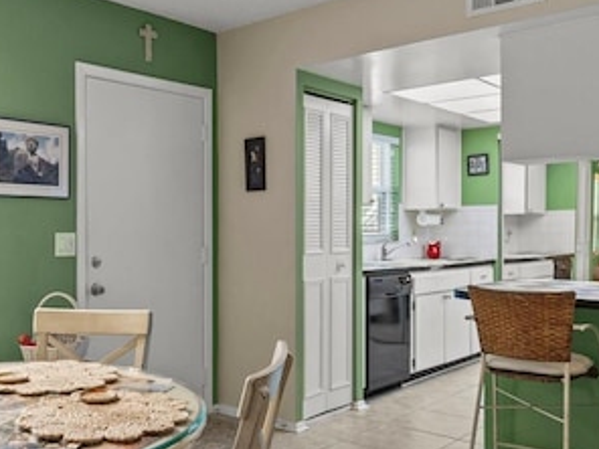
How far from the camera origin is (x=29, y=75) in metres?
3.40

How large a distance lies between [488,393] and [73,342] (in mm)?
2107

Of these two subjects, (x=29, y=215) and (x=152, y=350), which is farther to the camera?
(x=152, y=350)

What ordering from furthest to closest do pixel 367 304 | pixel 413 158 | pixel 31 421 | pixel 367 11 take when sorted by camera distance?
pixel 413 158 > pixel 367 304 > pixel 367 11 > pixel 31 421

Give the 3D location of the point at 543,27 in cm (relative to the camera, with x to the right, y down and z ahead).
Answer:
(115, -95, 360)

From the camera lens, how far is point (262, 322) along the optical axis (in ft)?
14.2

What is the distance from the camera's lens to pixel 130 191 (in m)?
3.93

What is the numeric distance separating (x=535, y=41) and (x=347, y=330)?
2.11 m

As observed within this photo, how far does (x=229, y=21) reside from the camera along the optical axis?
4.31 meters

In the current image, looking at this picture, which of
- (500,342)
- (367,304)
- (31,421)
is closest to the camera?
(31,421)

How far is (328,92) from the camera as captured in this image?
4586mm

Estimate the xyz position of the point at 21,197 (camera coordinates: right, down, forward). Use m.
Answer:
(-1.42, -0.14, 3.35)

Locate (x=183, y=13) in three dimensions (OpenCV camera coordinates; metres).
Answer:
(-0.71, -1.27, 4.11)

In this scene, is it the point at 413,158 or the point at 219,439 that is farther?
the point at 413,158

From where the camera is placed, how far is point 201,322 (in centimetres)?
439

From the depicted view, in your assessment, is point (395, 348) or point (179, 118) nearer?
point (179, 118)

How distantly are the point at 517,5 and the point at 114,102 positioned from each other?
2.11 meters

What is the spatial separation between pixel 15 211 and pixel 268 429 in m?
2.25

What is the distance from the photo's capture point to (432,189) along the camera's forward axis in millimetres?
6930

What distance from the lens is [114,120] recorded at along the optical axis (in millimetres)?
3841

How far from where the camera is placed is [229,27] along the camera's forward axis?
444 centimetres

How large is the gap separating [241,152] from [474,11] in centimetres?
160

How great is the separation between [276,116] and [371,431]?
1987 millimetres
